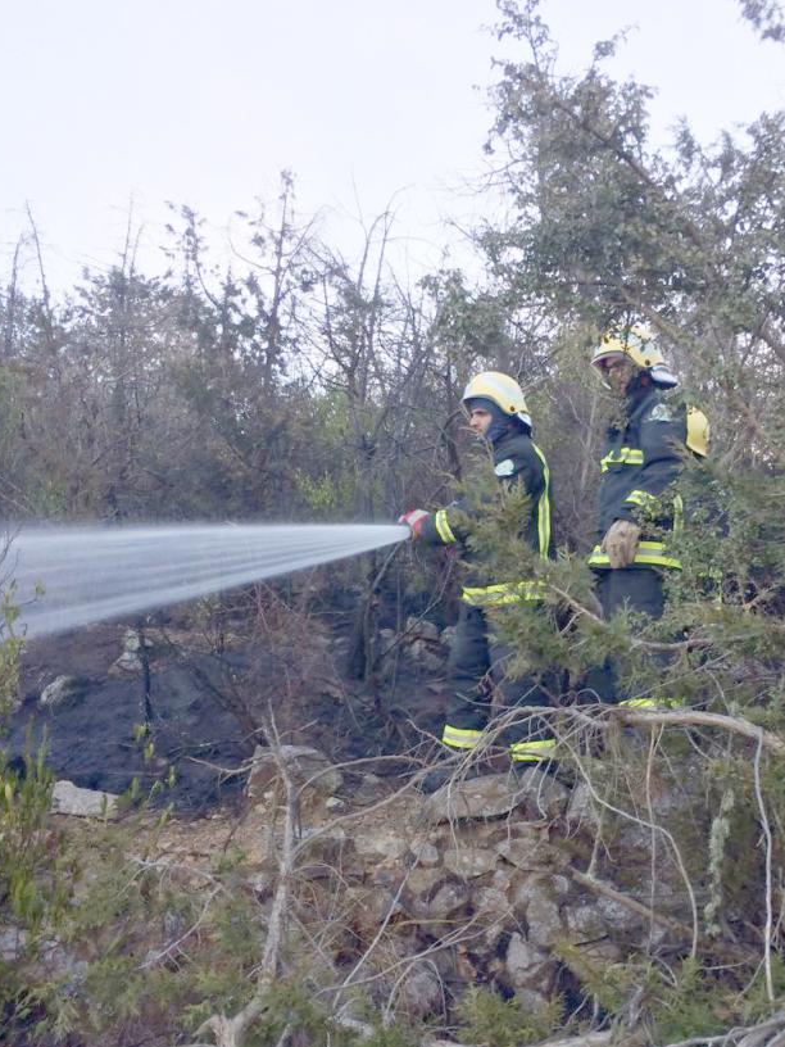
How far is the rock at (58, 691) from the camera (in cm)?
599.2
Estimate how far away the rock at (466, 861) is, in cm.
413.3
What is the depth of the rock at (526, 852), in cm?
395.1
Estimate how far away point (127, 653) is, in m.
6.211
